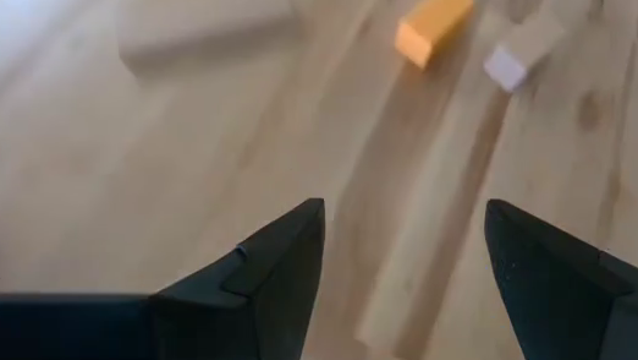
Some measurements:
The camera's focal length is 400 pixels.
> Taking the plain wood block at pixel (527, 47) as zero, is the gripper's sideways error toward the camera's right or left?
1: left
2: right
1
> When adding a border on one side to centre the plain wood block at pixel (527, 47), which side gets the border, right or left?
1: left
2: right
2
